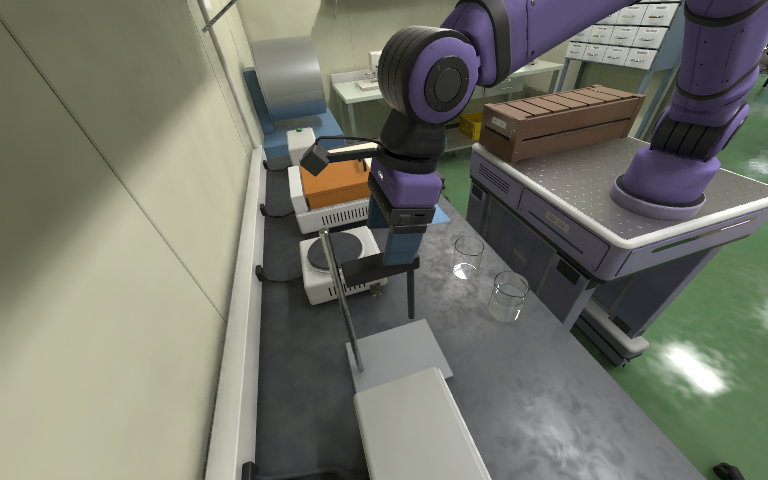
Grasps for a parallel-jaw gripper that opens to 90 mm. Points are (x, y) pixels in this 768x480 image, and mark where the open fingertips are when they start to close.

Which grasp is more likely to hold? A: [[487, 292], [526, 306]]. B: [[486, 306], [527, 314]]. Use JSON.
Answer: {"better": "A", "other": "slips"}

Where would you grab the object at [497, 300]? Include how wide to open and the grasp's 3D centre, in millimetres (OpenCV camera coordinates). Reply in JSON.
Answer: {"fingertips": [[487, 295], [527, 304]], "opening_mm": 79, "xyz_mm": [265, 129, 609]}

